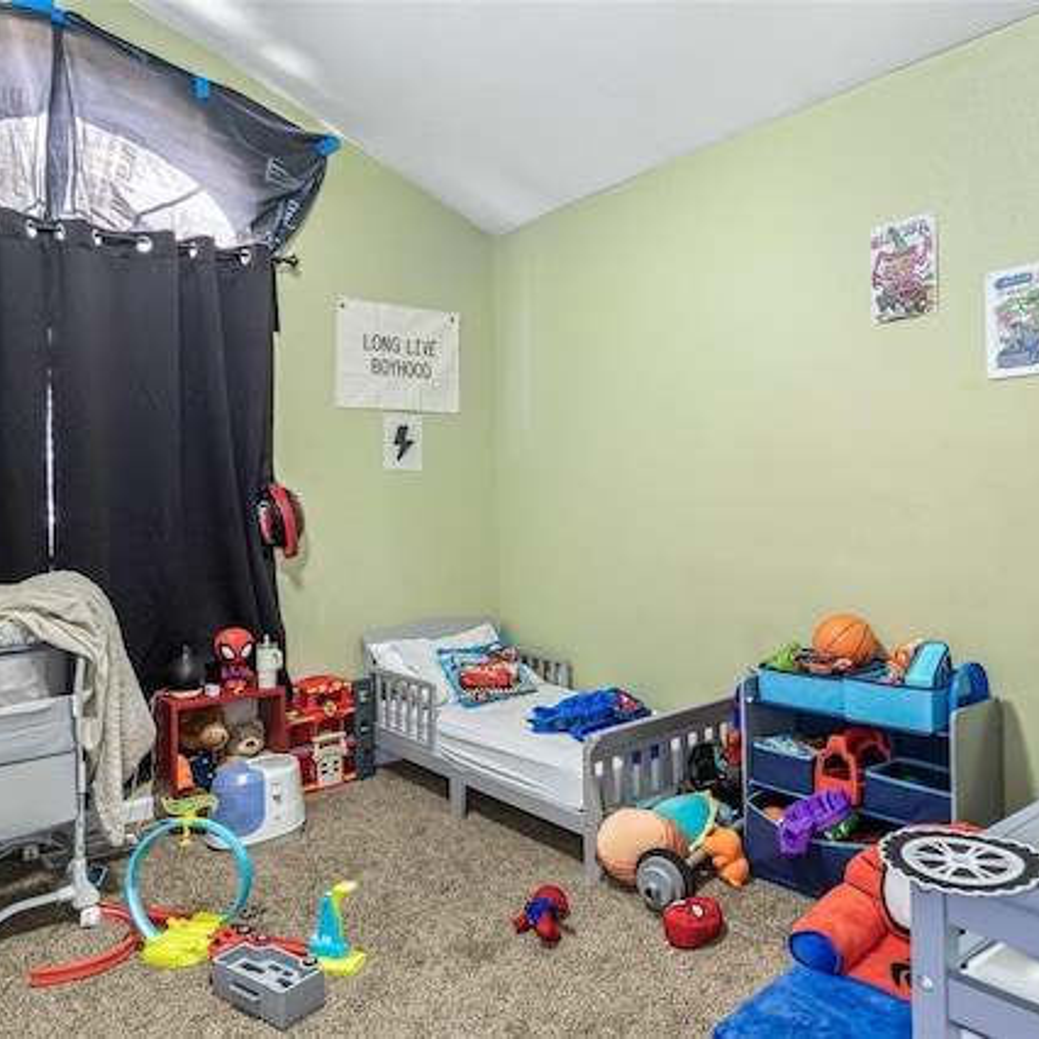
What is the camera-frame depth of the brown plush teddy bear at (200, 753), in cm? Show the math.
Edge pixels: (207, 706), (207, 789)
Physical size parallel to the image plane ≈ 31.5 cm
Size in pixels = 789 − 706 = 83 px
Focal length ≈ 850 px
Distance from the camera = focal length × physical size ÷ size in pixels = 850 × 31.5 ÷ 83 = 322.6 cm
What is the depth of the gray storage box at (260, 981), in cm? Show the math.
Edge pixels: (210, 961), (325, 1004)
Physical size parallel to the image plane ≈ 28.5 cm
Size in pixels = √((325 − 210)² + (1004 − 961)²) = 123 px
Distance from the camera = focal length × physical size ÷ size in pixels = 850 × 28.5 ÷ 123 = 197.0 cm
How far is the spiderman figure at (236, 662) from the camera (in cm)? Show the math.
Edge pixels: (234, 625), (234, 691)
Physical size parallel to the image plane ≈ 25.3 cm
Size in pixels = 691 − 625 = 66 px
Distance from the camera = focal length × physical size ÷ size in pixels = 850 × 25.3 ÷ 66 = 325.8 cm
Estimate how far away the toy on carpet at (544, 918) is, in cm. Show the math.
Edge pixels: (556, 885), (538, 938)
Physical size parallel to the image plane ≈ 15.1 cm
Size in pixels = √((556 − 538)² + (938 − 885)²) = 56 px
Distance from the camera = focal length × physical size ÷ size in pixels = 850 × 15.1 ÷ 56 = 229.2 cm
